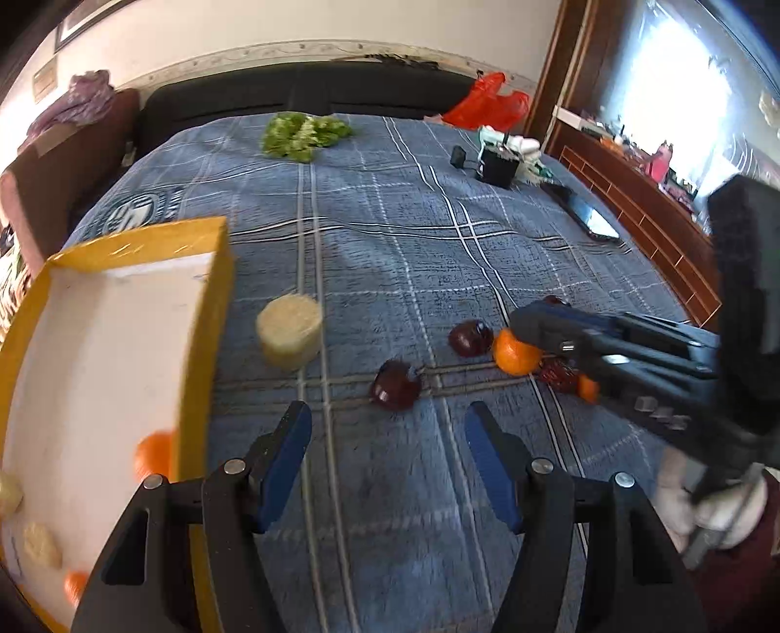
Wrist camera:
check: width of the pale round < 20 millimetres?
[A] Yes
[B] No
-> [B] No
